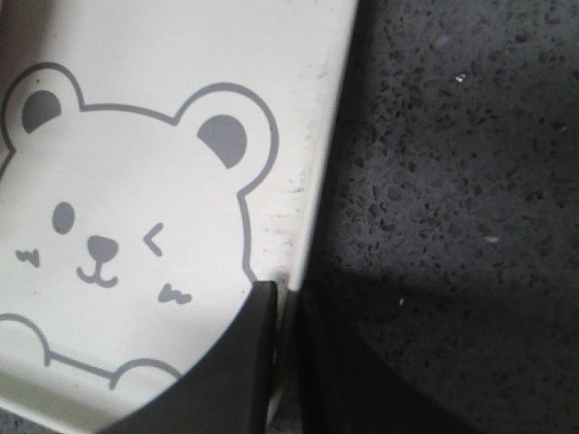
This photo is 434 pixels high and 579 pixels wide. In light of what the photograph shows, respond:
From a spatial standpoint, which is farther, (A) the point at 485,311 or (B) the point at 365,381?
(A) the point at 485,311

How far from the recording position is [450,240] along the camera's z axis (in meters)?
0.11

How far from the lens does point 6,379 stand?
0.15 m

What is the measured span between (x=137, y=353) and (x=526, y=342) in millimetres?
108

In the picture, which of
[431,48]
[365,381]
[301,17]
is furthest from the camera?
[301,17]

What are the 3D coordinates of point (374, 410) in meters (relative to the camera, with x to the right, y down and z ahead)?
(0.012, 0.029, 0.064)

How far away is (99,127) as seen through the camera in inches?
5.52

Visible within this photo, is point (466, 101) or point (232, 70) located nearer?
point (466, 101)

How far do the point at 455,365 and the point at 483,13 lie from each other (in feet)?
0.28

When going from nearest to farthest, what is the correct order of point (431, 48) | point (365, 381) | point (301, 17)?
point (365, 381) < point (431, 48) < point (301, 17)

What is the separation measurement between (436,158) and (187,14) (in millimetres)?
83

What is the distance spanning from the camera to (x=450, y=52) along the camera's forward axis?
0.303 ft

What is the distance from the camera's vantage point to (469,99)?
0.342ft

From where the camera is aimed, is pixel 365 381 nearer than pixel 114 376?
Yes

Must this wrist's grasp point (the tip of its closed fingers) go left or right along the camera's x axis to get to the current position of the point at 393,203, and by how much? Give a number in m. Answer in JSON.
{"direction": "right", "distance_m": 0.026}

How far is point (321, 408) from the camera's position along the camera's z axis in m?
0.06

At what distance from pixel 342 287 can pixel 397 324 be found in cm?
1.7

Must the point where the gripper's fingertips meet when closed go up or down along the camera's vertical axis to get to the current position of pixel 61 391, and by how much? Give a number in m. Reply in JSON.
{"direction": "down", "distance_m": 0.031}

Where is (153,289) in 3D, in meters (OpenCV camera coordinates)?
(-0.042, 0.026, 0.136)

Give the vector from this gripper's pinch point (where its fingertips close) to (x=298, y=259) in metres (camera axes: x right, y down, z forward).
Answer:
(0.002, -0.014, 0.003)

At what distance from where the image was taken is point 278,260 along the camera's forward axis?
0.412 ft

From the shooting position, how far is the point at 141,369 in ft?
0.45

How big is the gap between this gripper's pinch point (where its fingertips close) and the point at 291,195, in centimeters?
3.2

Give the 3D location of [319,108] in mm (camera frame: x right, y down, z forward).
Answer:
(8, -26, 122)

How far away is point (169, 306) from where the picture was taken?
0.13m

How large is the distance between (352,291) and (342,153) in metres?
0.04

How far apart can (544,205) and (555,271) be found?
0.059 feet
